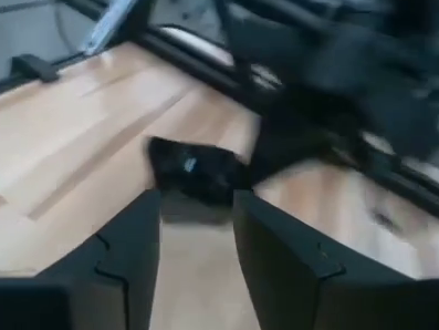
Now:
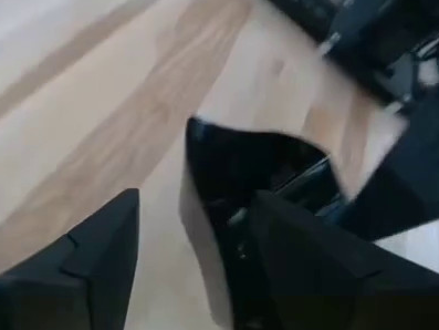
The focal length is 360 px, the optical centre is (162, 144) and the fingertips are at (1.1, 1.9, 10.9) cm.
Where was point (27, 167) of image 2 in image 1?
[88, 220]
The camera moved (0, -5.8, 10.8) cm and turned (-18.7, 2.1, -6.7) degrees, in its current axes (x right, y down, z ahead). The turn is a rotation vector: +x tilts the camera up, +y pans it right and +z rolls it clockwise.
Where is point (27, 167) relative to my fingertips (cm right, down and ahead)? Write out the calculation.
Match in image 1: (88, 220)
Lens distortion: small
Corrected for the turn = (88, 220) rotated by (18.7, -2.1, 6.7) degrees = (73, 92)
Parallax in y = 92 - 167 = -75 px
Pixels from centre = 92 - 144 = -52 px
Depth = (focal length × move down - pixels from centre × move ahead) / parallax = (360 × (-5.8) - (-52) × 10.8) / (-75) = (-2088 - (-561.6)) / (-75) = -1526.4 / (-75) = 20.4 cm
Right of the camera = (x - centre x) × depth / focal length = (27 - 162) × 20.4 / 360 = -7.7 cm
Down from the camera = (y - centre y) × depth / focal length = (167 - 144) × 20.4 / 360 = 1.3 cm
Offset = (right, down, depth) - fingertips = (-7.7, 1.3, 20.4) - (1.1, 1.9, 10.9) = (-8.8, -0.6, 9.5) cm
Would the fingertips close on that exact spot? no
